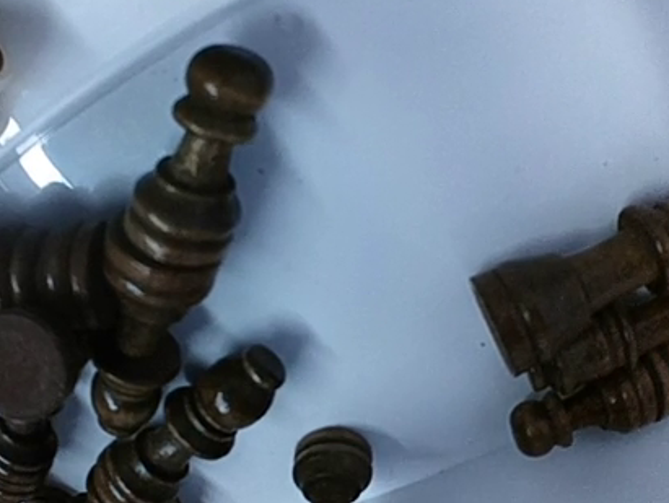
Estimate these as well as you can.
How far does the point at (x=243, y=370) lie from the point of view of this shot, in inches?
It's roughly 3.4 in from the lens.

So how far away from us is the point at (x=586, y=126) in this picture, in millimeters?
Maybe 77 mm.

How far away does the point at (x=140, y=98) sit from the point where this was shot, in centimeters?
7.2 cm or so.

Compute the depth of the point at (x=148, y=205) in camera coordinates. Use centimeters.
It's 6.6 cm away.

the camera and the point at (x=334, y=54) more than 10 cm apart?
no

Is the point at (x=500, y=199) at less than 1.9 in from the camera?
no

